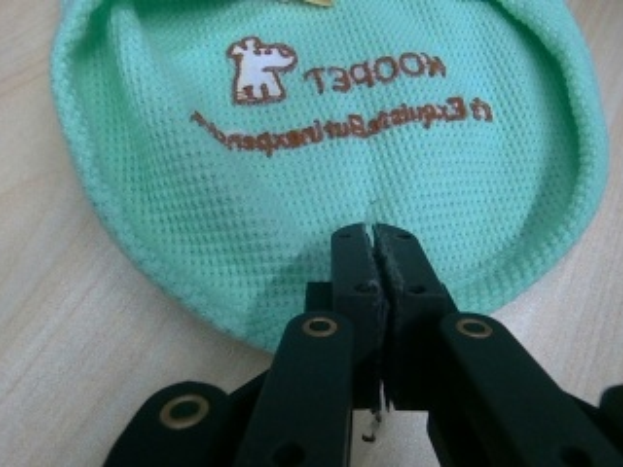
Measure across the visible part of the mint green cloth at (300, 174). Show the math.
Real size ≈ 14.6 cm
Edge pixels: (80, 174), (604, 174)
Size in the image = 604 − 80 = 524 px
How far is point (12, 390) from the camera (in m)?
0.095
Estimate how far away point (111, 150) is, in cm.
9.8
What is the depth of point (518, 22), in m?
0.135
